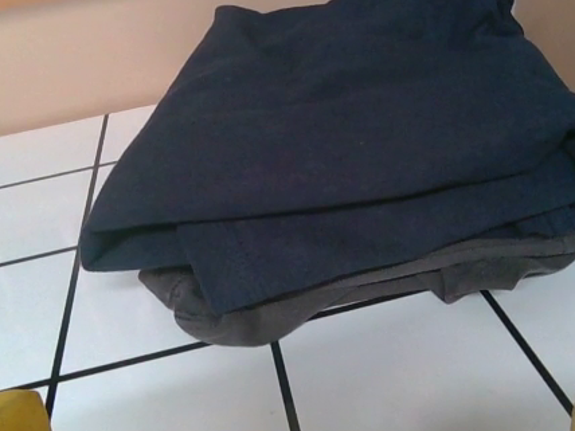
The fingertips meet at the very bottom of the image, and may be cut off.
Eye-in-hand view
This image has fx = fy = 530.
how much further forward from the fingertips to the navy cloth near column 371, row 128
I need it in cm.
17.5 centimetres
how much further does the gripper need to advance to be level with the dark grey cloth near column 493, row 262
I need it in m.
0.138 metres
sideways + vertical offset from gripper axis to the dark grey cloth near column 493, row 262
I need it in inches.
3.4 inches to the right; 2.0 inches down
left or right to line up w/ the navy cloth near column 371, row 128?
Right
